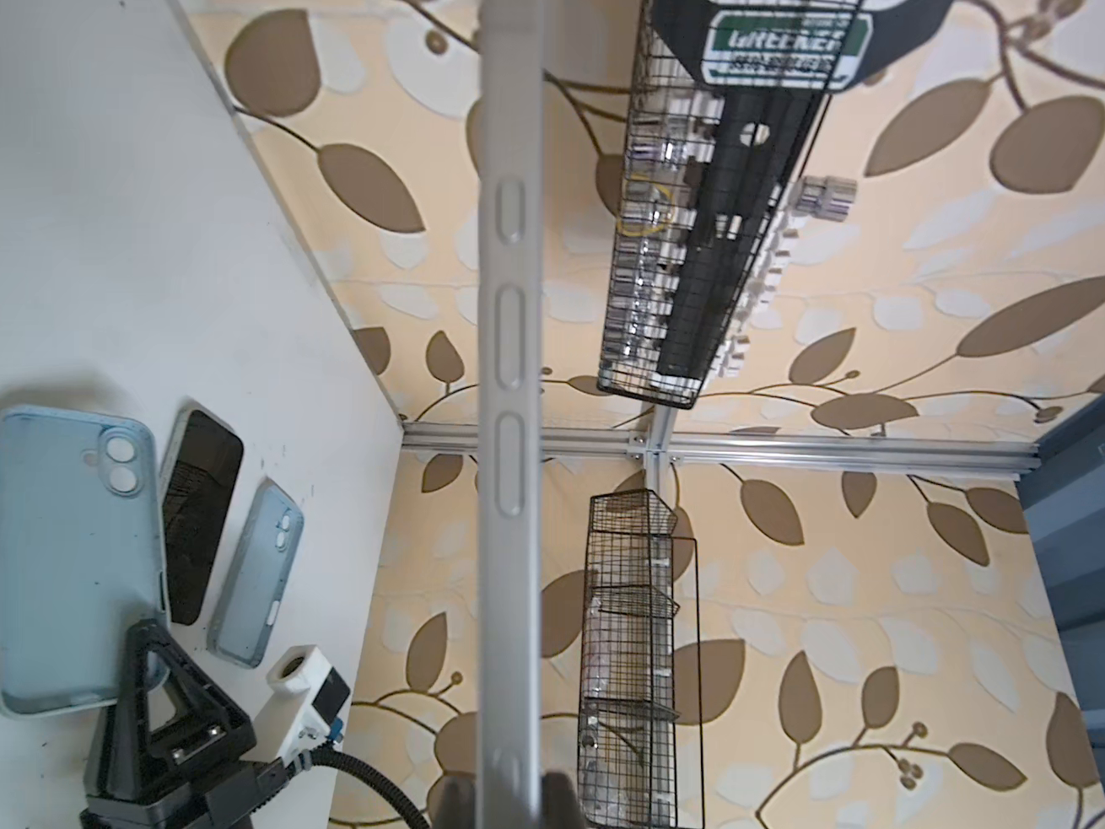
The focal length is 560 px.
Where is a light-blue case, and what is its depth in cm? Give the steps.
Pixel: (75, 519)
Edge pixels: (78, 411), (79, 709)
Size in pixels = √((79 − 78)² + (709 − 411)²) = 298 px
True size ≈ 15.7 cm
Distance from the camera = focal length × true size / size in pixels = 560 × 15.7 / 298 = 29.5 cm
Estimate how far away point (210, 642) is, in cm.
46.3
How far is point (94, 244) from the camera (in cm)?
34.7
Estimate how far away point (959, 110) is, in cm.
44.0
